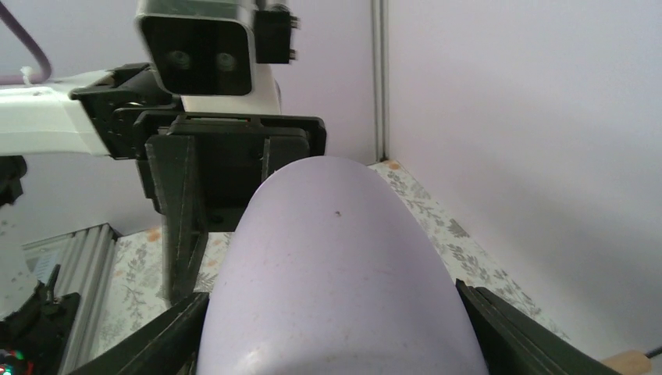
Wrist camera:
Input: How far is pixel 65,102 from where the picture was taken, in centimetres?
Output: 24.4 centimetres
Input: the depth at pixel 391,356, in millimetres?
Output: 60 millimetres
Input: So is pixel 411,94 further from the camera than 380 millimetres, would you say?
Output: yes
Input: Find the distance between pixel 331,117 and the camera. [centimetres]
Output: 85.1 centimetres
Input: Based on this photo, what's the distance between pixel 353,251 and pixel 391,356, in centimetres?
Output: 2.5 centimetres
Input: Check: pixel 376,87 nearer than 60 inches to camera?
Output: yes
